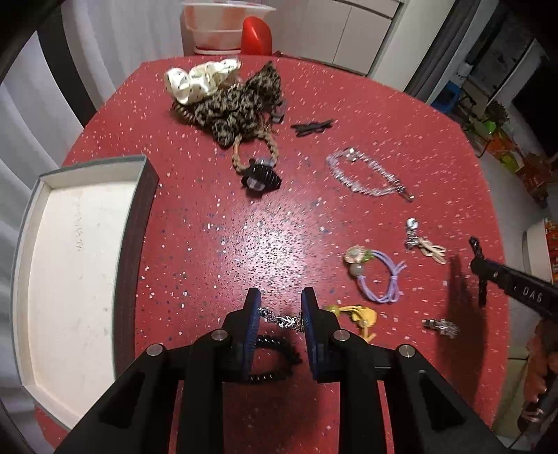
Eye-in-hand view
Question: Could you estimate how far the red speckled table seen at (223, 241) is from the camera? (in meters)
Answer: 0.176 m

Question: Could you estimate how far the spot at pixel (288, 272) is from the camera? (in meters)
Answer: 0.174 m

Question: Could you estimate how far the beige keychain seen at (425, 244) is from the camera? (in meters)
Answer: 0.197 m

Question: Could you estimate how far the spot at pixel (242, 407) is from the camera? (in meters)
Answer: 0.132 m

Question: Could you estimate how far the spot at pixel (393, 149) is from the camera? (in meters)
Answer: 0.246 m

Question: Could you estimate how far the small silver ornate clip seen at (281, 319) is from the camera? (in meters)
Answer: 0.161 m

